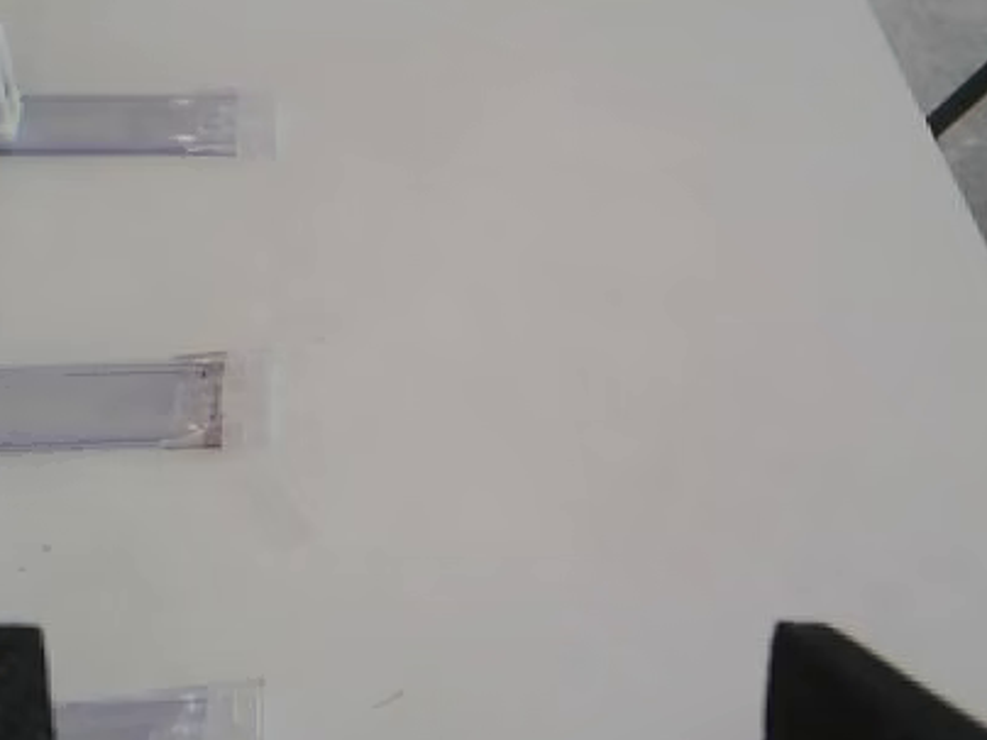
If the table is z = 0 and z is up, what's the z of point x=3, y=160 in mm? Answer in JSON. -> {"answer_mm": 0}
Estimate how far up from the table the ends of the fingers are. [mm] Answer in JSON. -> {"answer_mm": 199}
